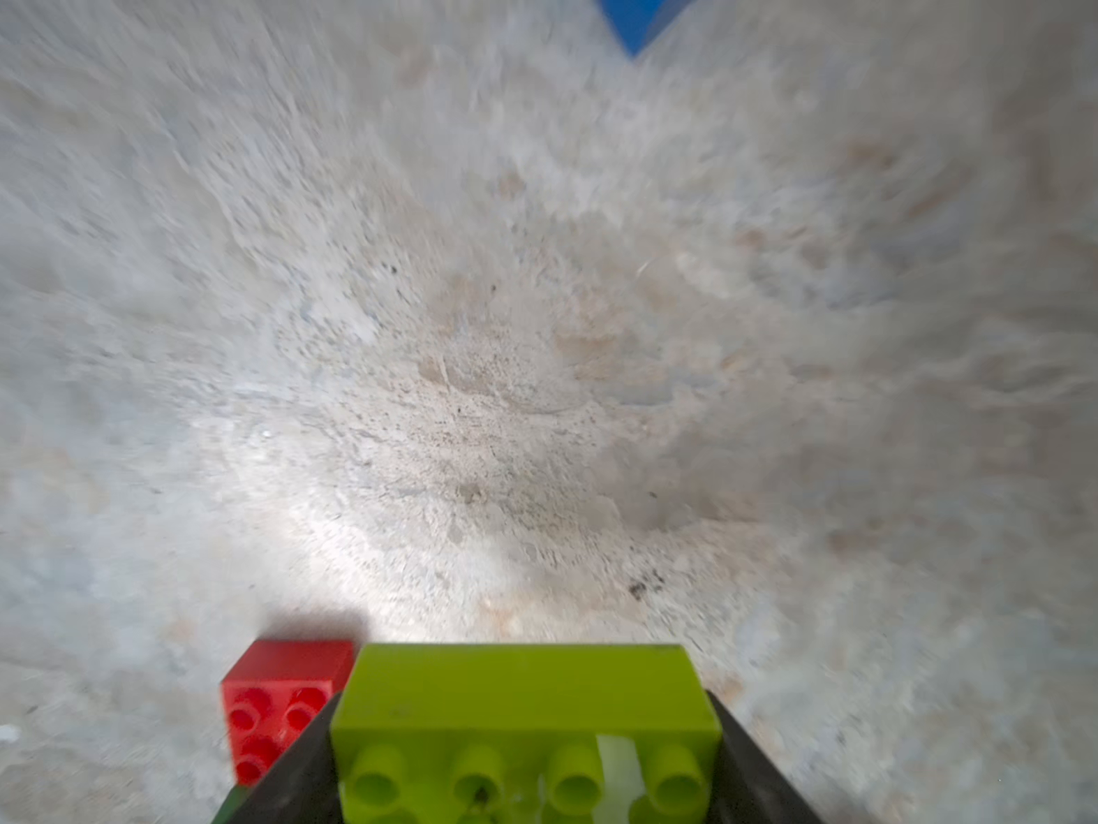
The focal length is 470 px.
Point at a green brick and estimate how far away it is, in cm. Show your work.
Location: (486, 740)
Opposite edges: (331, 740), (719, 740)
Size in the image = 719 − 331 = 388 px
Physical size ≈ 5.9 cm
Distance = focal length × physical size ÷ size in the image = 470 × 5.9 ÷ 388 = 7.1 cm
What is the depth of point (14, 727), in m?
0.15
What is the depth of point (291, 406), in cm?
13.4
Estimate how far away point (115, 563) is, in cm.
14.3
